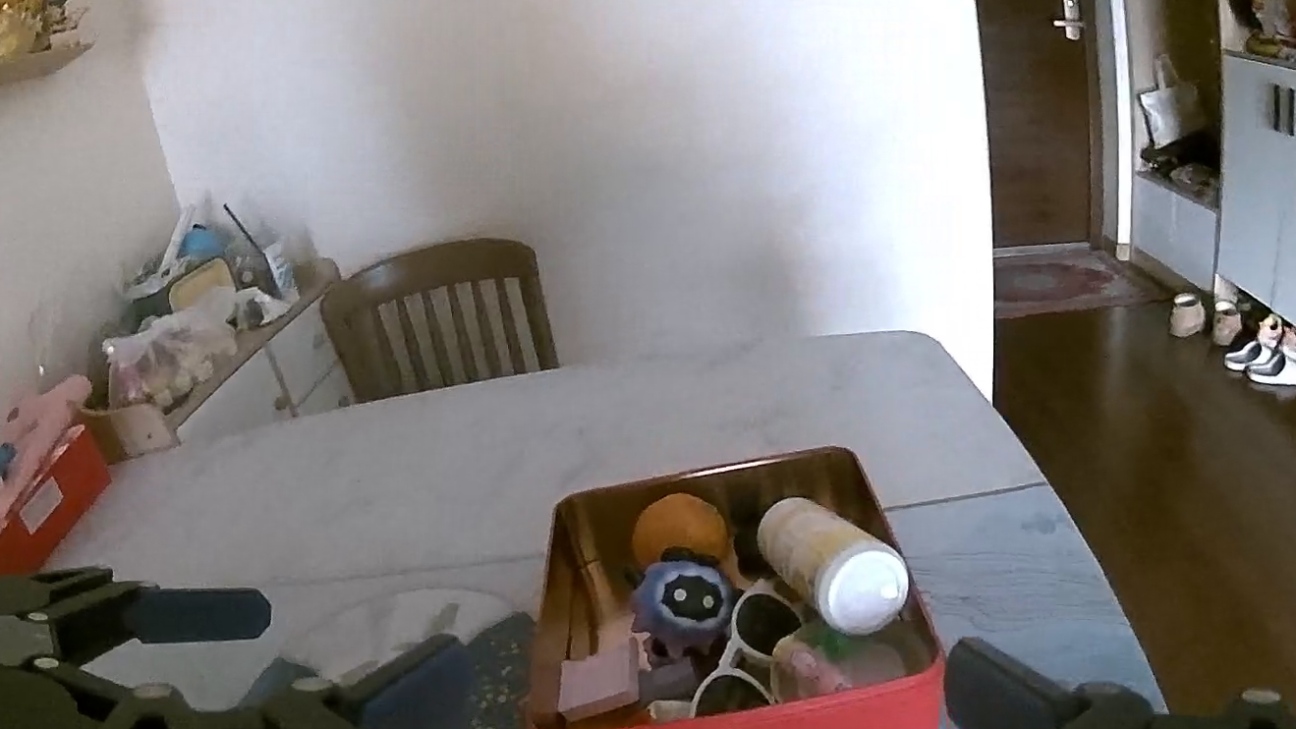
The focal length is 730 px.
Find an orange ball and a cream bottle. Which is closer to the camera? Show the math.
Orange ball: at (680, 528), depth ~ 40.4 cm
Cream bottle: at (830, 555), depth ~ 32.4 cm
Depths: 32.4 < 40.4
Closer: cream bottle
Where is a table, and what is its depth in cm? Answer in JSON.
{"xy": [452, 442], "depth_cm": 65.0}
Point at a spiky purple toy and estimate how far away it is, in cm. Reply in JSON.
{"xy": [680, 596], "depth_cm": 36.1}
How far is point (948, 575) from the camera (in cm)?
41.4
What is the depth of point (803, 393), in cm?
61.8
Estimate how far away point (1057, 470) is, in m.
1.642
